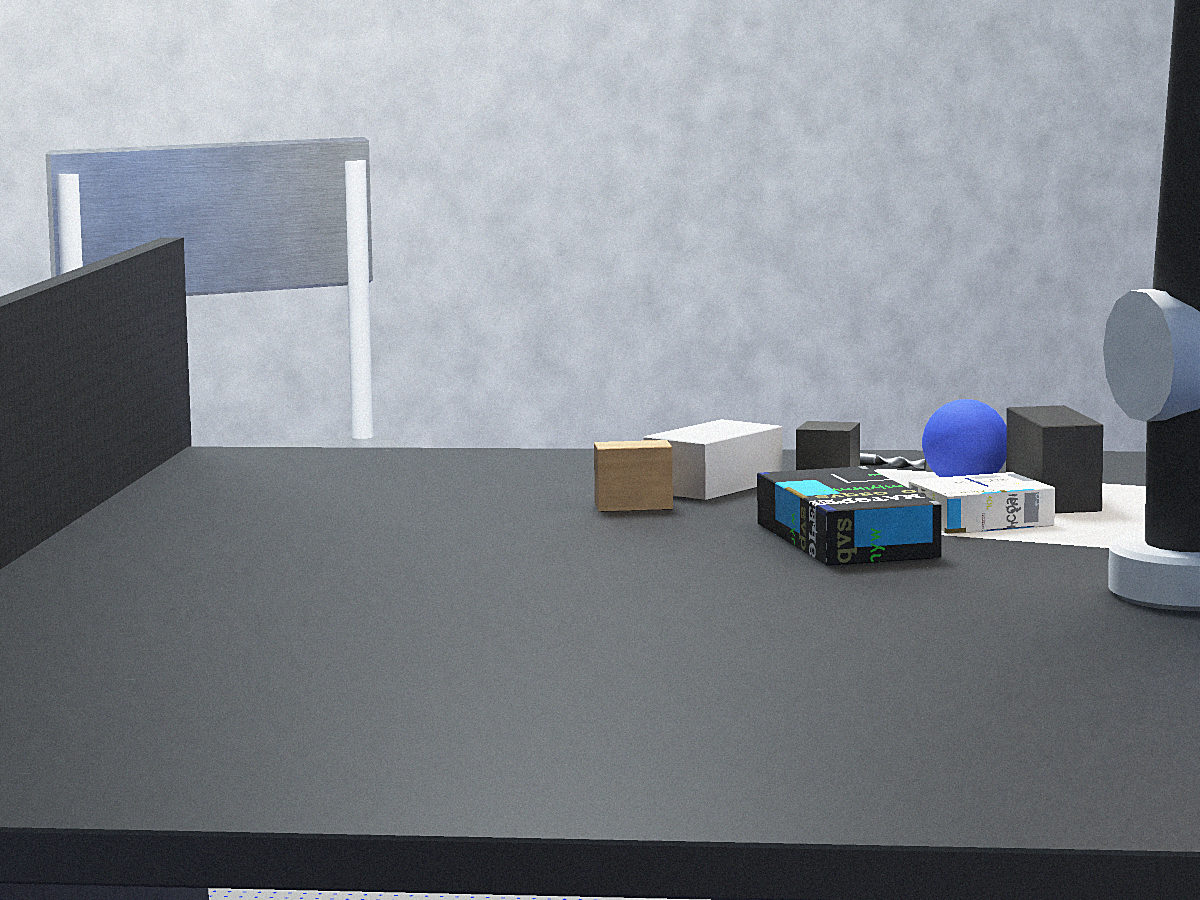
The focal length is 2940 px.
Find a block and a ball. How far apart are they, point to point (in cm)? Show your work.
Block: at (633, 475), depth ≈ 229.0 cm
Ball: at (965, 439), depth ≈ 233.9 cm
Gap in the image plane ≈ 26.6 cm
Depth gap = 233.9 - 229.0 = 4.9 cm
Distance = √(gap in the image plane² + depth gap²) = √(26.6² + 4.9²) = 27.0 cm
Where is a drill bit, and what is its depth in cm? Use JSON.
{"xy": [891, 461], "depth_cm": 246.8}
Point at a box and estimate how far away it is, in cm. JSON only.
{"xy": [849, 515], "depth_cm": 207.5}
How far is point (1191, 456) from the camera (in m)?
1.925
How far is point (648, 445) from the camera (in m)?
2.295
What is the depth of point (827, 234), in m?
5.151
